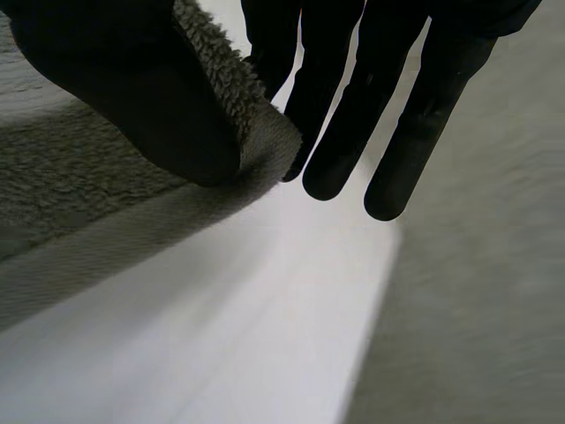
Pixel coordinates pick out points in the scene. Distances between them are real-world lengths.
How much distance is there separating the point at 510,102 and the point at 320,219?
35.7cm

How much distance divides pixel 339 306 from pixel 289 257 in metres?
0.086

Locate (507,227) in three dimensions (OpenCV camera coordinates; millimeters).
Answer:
(382, 31, 579)

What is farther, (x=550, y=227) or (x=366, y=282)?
(x=550, y=227)

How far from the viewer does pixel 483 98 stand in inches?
20.81

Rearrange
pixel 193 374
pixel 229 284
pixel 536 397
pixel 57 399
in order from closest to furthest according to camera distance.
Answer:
1. pixel 57 399
2. pixel 193 374
3. pixel 229 284
4. pixel 536 397

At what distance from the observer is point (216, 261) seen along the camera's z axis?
26.7cm

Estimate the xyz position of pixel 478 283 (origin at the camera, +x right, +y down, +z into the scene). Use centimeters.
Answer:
(36.5, 13.8, 63.5)

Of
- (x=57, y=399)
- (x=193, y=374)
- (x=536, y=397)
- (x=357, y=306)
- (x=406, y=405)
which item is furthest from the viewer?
(x=406, y=405)

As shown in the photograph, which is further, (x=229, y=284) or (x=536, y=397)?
(x=536, y=397)

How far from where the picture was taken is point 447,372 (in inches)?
28.80

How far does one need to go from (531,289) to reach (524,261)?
0.054m

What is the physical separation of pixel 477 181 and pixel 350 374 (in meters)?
0.406

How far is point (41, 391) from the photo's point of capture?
0.157 m

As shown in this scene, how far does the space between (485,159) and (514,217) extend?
11.0cm

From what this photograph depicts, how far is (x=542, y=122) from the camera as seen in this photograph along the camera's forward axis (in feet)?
1.664

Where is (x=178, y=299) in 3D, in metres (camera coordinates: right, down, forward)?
(-0.066, 0.060, 0.229)

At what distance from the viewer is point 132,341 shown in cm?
19.6

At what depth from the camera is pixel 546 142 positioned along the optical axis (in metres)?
0.514

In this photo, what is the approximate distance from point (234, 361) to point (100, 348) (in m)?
0.094

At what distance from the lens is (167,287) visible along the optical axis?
22.6 centimetres

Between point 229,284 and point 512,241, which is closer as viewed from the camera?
point 229,284

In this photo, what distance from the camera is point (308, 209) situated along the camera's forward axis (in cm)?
40.6
